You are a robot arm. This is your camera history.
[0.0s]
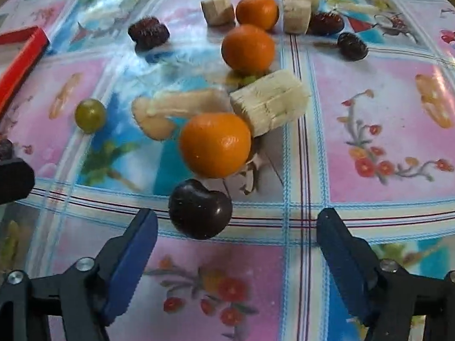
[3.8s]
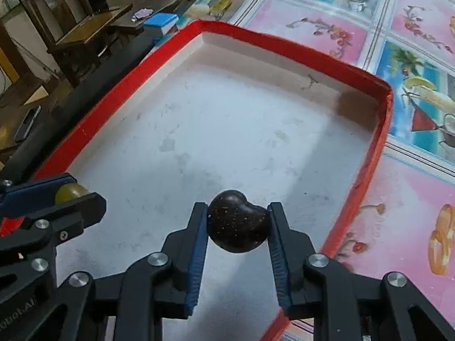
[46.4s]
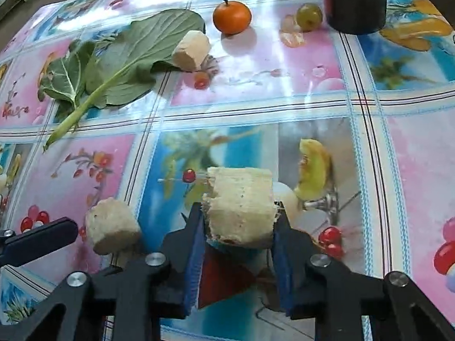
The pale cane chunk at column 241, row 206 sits 3.8 inches from the camera.
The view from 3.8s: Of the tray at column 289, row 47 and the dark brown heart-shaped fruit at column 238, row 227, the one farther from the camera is the tray.
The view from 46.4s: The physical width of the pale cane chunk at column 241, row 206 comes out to 1.1 inches.
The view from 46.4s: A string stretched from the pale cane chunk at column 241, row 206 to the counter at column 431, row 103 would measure 5.2 inches.
